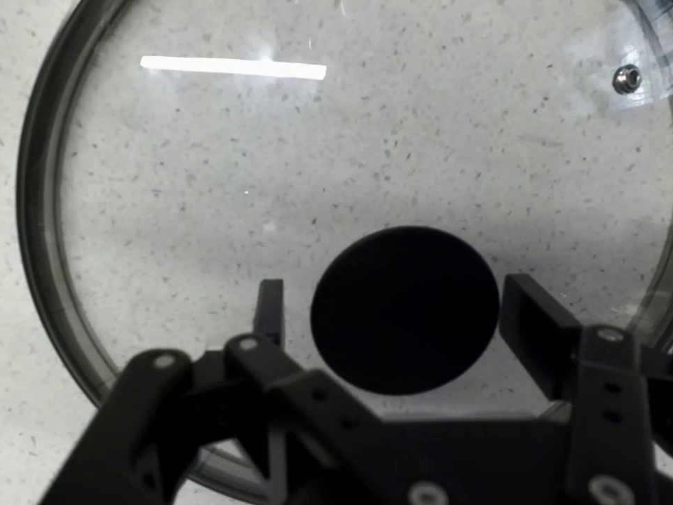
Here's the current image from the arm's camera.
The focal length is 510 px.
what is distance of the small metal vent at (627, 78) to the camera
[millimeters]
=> 211 mm
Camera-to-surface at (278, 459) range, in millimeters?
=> 103 mm
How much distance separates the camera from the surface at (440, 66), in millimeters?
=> 202 mm
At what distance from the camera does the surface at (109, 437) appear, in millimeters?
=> 89 mm
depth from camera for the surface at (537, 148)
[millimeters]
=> 217 mm
